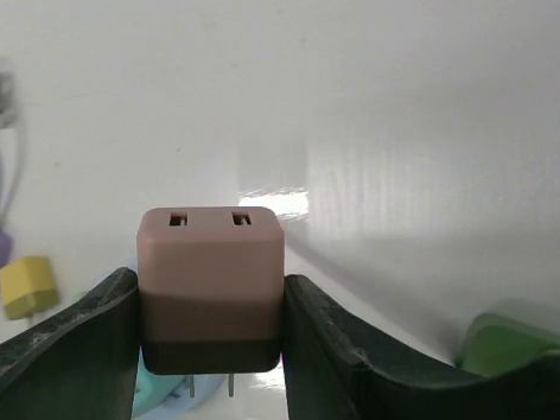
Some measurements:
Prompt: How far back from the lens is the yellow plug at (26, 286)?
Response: 37.1 centimetres

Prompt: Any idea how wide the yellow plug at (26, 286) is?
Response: 4.4 centimetres

